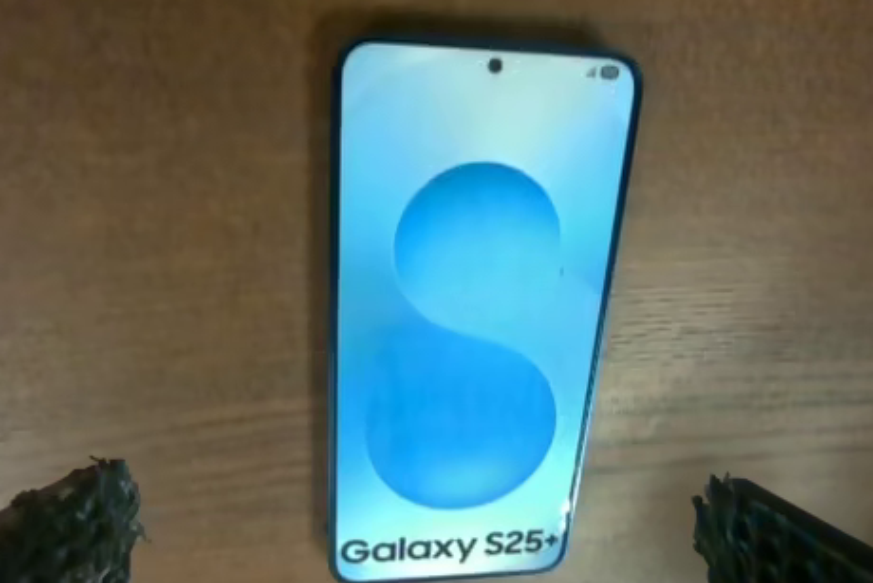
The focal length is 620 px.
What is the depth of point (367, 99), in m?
0.143
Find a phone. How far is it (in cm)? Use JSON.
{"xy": [486, 131], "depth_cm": 15.0}
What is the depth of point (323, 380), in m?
0.174
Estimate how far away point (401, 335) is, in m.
0.164
